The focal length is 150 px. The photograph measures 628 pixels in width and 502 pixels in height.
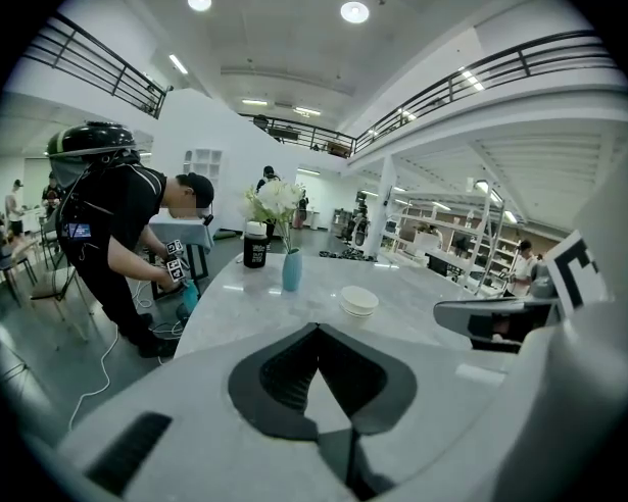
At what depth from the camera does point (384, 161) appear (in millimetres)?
2925

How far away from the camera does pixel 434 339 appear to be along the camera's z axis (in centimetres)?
30.1

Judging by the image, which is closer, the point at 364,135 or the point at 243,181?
the point at 243,181

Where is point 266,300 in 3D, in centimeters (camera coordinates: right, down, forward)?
(-12.4, 12.8, 38.0)

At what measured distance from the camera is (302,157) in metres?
4.41

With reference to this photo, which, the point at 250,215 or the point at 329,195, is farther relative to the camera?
the point at 329,195

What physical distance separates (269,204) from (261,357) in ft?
0.96

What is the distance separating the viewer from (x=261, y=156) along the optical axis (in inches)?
120.61

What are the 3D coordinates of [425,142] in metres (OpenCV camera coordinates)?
(1.754, -1.728, 1.796)

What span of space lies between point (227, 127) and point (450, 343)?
436.7cm

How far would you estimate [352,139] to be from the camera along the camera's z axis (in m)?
4.43

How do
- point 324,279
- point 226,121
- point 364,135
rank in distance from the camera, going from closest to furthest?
point 324,279 → point 226,121 → point 364,135

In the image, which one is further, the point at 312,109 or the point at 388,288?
the point at 312,109

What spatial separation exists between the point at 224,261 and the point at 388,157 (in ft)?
12.00

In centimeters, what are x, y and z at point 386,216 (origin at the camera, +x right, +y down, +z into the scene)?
(151.4, -71.6, 299.5)

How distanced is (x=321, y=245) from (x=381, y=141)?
2.91m

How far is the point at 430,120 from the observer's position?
1517 mm

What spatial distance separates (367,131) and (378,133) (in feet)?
1.77

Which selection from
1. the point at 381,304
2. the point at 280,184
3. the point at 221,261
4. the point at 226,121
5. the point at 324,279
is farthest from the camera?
the point at 226,121

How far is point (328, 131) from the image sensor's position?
4272mm

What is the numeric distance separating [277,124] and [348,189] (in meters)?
3.31

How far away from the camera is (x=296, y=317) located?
0.34m

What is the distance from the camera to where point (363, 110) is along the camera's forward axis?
3.69 metres
